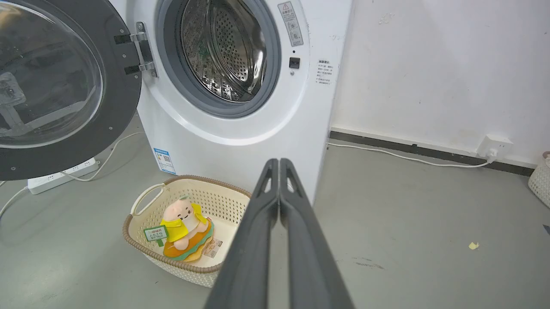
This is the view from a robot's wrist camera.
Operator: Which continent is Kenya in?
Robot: Africa
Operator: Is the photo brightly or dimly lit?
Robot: Brightly lit
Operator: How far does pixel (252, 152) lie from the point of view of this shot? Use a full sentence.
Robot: The camera is separated from pixel (252, 152) by 610 millimeters.
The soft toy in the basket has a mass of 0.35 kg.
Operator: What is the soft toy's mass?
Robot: 0.35 kg
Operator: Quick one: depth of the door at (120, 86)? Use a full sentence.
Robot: From where the picture was taken, the door at (120, 86) is about 531 millimeters away.
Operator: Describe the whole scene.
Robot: A white front-loading washing machine stands against a white wall with its round door wide open. On the grey floor in front of it is a cream basket with a brown rim holding a colourful soft toy. Dark gripper fingers reach in from the bottom of the view, and white cables run along the floor.
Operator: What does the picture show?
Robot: A robot gripper faces an open white washing machine with a toy in a basket on the floor in front of it.
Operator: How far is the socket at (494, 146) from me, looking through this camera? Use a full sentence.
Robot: The estimated depth of the socket at (494, 146) from the camera is 833 millimeters.
